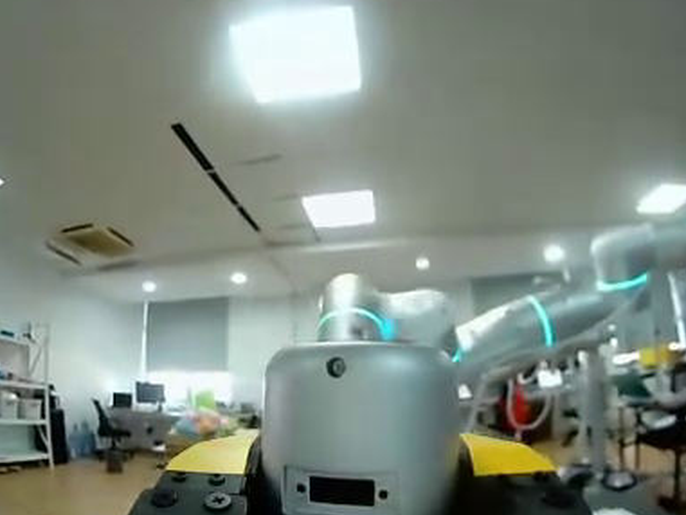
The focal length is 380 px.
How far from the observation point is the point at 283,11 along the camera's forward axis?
4.950 feet

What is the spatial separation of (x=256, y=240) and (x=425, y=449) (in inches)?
159.71

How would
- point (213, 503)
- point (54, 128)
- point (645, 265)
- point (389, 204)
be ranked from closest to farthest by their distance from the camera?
point (213, 503)
point (645, 265)
point (54, 128)
point (389, 204)

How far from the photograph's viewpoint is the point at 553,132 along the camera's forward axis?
7.792ft

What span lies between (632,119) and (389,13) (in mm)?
2001

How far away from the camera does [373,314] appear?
547mm

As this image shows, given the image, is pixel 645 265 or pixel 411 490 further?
pixel 645 265

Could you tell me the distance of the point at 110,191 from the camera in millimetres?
2731

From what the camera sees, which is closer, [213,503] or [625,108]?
[213,503]

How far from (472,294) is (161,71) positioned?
182.70 inches

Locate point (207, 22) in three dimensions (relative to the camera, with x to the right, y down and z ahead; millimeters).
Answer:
(-659, -1124, 1492)

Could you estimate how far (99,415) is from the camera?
407.6 centimetres

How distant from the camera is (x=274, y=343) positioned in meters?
5.172

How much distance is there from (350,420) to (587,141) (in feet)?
10.364

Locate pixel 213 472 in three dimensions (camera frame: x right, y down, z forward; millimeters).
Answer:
(-33, 52, 79)

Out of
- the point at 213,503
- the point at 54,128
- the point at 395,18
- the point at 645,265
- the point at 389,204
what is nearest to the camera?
the point at 213,503

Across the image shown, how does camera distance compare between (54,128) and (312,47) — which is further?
(54,128)

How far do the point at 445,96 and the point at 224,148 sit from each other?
1.486 meters

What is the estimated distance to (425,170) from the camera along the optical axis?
2901mm

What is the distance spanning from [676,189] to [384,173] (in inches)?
131.54

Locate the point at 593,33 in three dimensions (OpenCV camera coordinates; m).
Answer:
(1.338, -1.262, 1.490)

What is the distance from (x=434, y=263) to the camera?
473.4cm

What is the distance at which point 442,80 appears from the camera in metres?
1.989
